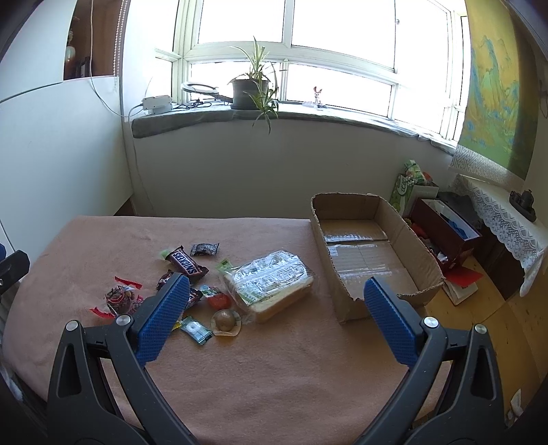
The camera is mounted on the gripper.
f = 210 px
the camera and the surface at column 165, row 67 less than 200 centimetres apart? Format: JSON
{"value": true}
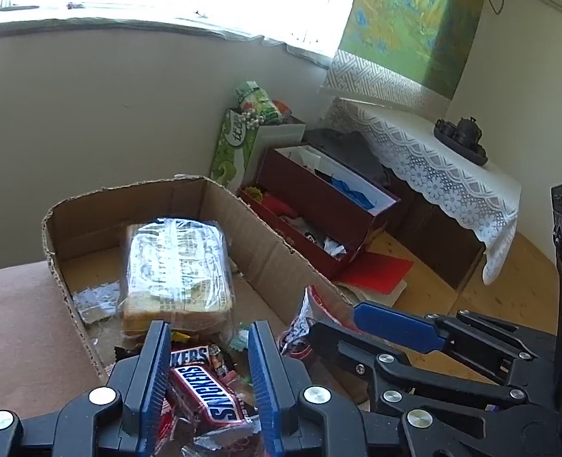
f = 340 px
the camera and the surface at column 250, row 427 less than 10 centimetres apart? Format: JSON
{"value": false}
